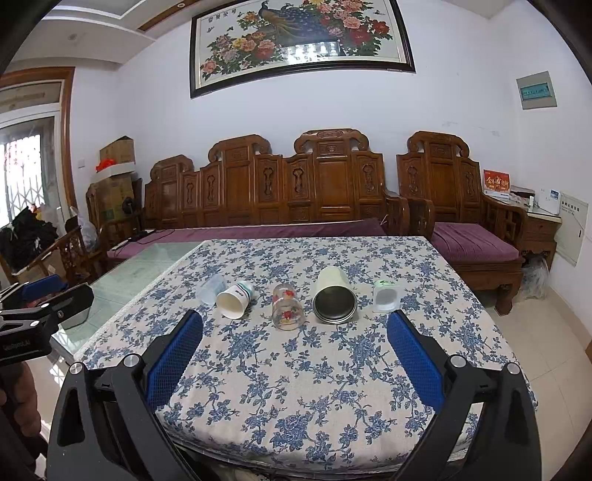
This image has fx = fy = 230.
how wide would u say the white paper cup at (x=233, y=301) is 6.2cm
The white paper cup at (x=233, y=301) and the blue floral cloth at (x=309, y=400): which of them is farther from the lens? the white paper cup
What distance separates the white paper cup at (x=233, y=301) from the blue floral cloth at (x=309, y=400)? 27.0cm
